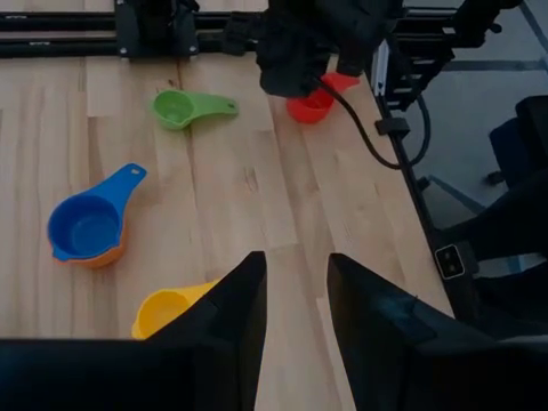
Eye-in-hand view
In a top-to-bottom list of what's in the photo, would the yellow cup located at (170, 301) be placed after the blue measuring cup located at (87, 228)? Yes.
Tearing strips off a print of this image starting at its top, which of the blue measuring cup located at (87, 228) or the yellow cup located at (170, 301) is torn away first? The blue measuring cup.
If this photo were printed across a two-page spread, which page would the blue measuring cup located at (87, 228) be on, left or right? Left.
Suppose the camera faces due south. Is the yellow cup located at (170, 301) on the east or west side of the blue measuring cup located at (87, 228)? West.
